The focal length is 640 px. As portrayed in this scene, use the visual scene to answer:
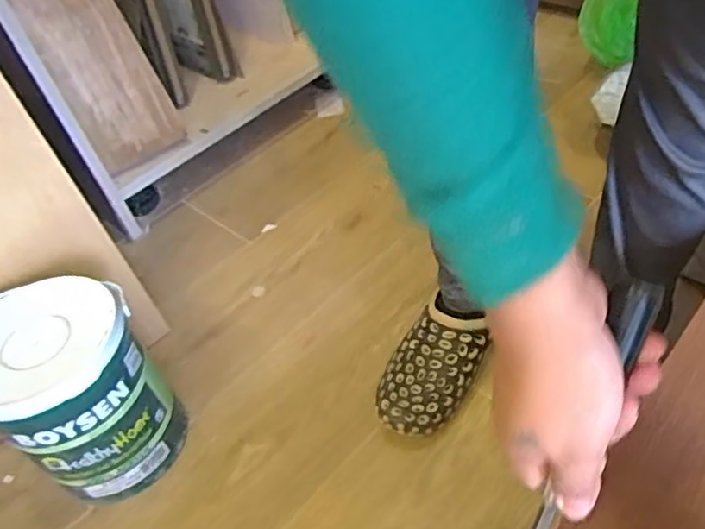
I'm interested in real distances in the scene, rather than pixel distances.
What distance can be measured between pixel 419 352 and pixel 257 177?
57.2 cm

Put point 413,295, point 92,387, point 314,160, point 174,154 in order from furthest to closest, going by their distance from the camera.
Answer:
point 314,160
point 174,154
point 413,295
point 92,387

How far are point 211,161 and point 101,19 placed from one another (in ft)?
1.018

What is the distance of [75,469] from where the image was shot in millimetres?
717

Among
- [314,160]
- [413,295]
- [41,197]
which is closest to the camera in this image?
[41,197]

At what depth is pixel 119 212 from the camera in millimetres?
1062

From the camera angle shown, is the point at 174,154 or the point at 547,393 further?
the point at 174,154

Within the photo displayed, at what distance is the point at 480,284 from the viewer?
0.297 meters

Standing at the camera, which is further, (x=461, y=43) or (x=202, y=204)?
(x=202, y=204)

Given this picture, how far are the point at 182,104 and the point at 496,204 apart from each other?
100.4 centimetres

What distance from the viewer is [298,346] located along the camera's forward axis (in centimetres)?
89.0

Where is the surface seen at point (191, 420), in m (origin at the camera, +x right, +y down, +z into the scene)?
(-0.200, 0.197, 0.828)

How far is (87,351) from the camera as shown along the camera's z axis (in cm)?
66.7

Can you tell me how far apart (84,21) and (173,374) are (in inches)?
21.27

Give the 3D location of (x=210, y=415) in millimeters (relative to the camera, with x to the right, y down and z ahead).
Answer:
(-179, 193, 835)

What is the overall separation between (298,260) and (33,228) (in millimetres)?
372

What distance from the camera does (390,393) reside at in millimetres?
756

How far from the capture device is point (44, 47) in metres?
0.957

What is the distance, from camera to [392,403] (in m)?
0.745

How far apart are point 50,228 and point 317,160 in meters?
0.546

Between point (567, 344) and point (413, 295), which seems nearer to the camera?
point (567, 344)

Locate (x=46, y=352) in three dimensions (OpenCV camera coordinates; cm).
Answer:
(-30.9, 9.0, 68.0)

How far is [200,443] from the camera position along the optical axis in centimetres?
80.8
